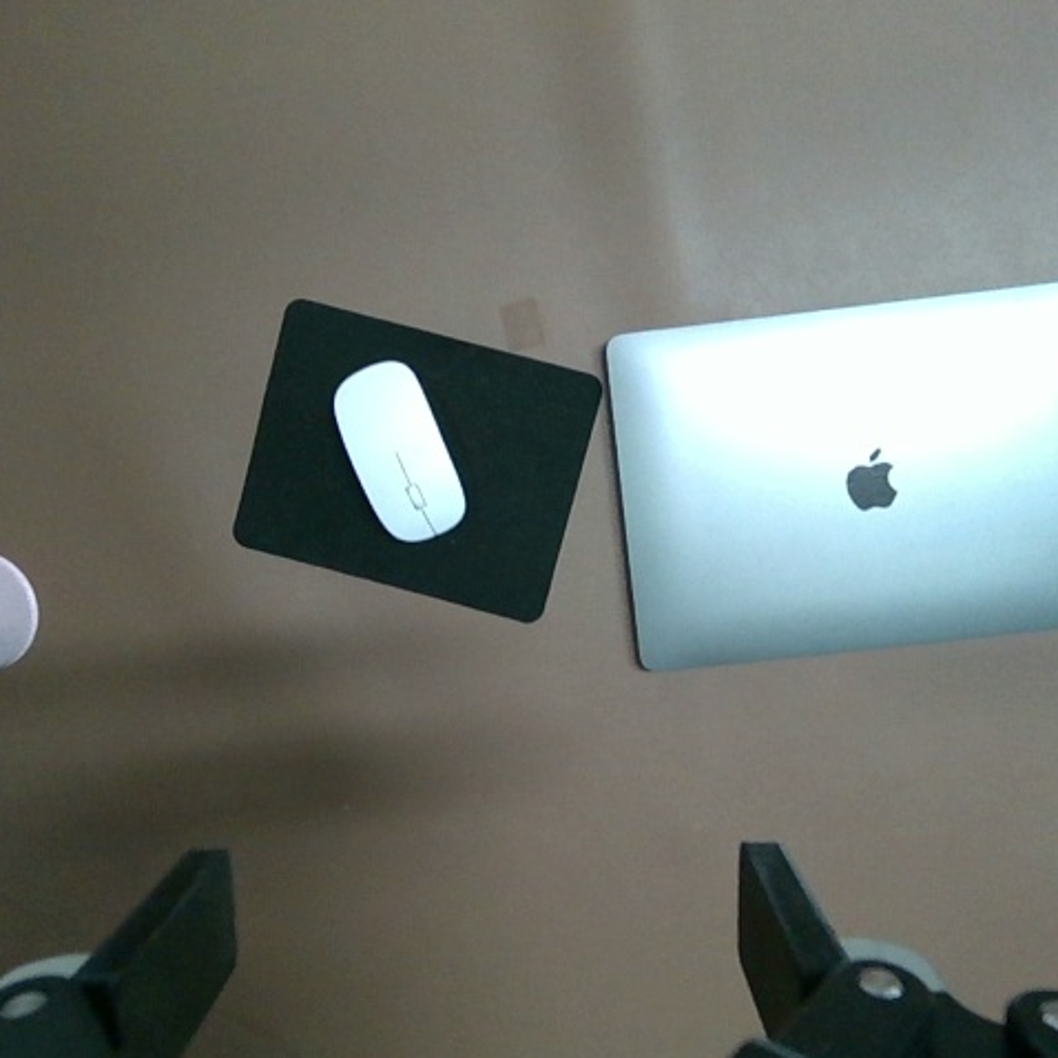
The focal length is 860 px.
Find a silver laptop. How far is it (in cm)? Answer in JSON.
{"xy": [859, 476], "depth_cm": 52.4}
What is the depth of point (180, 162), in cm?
53.1
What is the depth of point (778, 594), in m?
0.533
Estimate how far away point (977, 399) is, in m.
0.517
